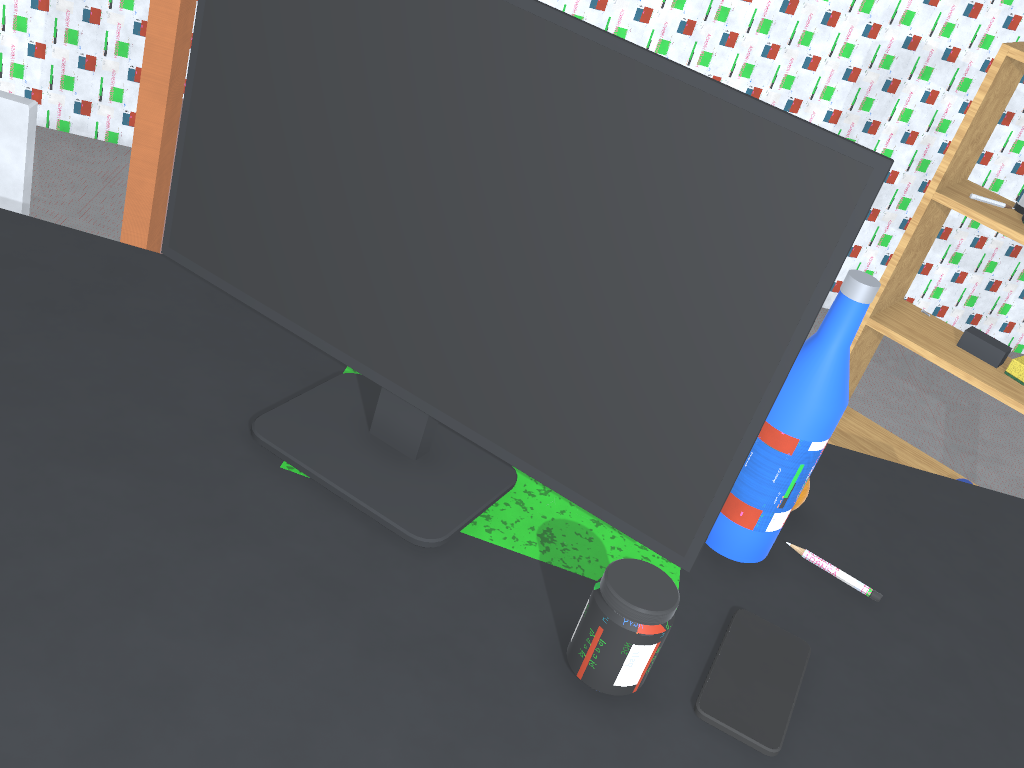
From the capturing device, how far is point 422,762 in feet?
2.61

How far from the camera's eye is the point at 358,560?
950mm

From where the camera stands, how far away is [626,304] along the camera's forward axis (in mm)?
894

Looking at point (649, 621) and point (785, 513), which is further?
point (785, 513)

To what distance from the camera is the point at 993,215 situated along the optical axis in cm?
236.9

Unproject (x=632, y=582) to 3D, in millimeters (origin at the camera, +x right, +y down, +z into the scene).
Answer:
(93, 154, 878)

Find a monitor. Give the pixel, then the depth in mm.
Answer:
(508, 253), 932 mm

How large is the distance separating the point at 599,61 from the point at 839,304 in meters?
0.32

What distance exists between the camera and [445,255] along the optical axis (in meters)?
0.96

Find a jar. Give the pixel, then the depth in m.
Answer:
(623,626), 0.861 m

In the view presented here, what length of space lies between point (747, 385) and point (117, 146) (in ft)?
10.71

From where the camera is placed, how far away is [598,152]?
86.3cm

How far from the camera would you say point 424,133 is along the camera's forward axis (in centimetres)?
93.4

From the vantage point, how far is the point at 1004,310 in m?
4.36

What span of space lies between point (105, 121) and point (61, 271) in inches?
106.30

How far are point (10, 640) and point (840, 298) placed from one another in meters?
0.71

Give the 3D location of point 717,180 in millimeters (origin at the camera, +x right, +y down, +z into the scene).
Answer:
(149, -148, 823)

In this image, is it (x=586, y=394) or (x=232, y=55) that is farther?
(x=232, y=55)

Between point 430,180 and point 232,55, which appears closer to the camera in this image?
point 430,180
